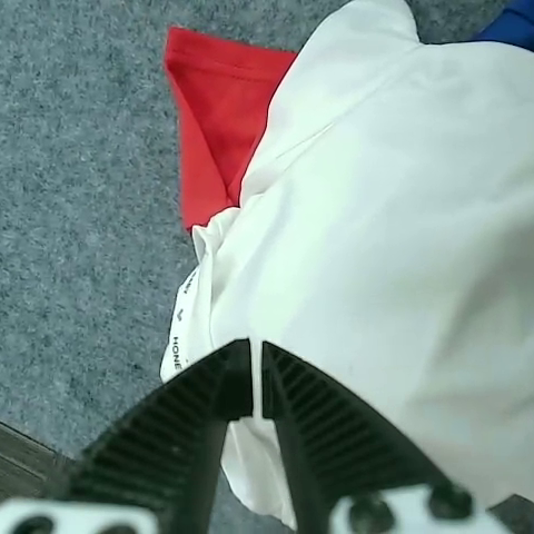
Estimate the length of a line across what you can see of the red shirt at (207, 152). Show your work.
Actual size: about 9.5 cm
Edges: (192, 224), (232, 41)
Apparent size = sqrt((232 - 192)^2 + (224 - 41)^2) = 187 px
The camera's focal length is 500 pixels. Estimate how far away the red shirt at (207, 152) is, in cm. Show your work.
Depth = focal length * actual size / apparent size = 500 * 9.5 / 187 = 25.4 cm
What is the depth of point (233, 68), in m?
0.255
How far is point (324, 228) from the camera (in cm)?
17.9
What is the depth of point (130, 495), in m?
0.081
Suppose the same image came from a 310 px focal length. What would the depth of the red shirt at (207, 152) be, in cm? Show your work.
Depth = focal length * actual size / apparent size = 310 * 9.5 / 187 = 15.7 cm
